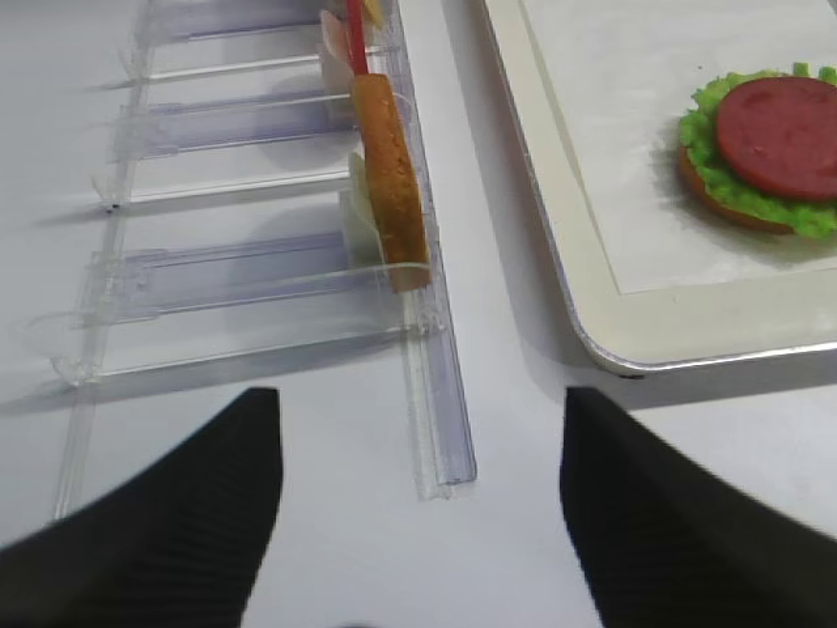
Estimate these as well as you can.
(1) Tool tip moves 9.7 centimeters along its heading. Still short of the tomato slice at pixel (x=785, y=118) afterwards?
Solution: yes
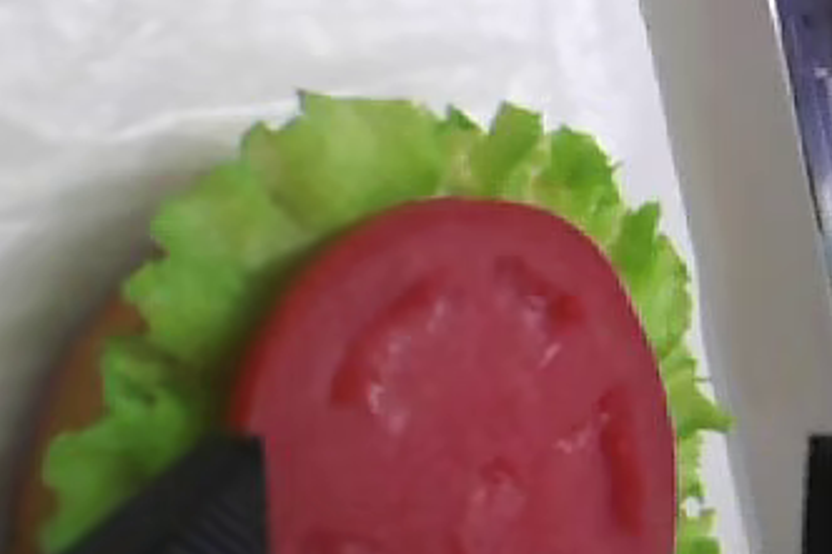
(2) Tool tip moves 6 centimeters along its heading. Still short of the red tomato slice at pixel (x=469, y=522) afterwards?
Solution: no
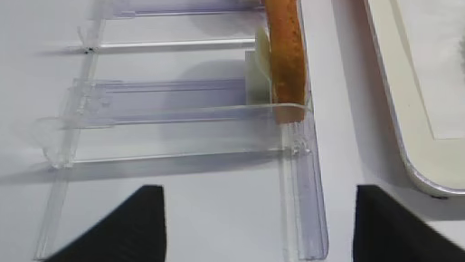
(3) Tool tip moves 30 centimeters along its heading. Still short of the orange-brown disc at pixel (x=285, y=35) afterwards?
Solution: no
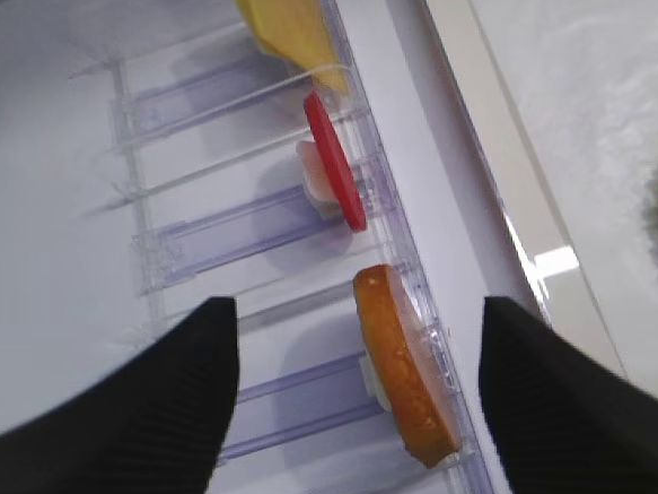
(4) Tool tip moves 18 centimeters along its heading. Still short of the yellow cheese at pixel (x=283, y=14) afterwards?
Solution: yes
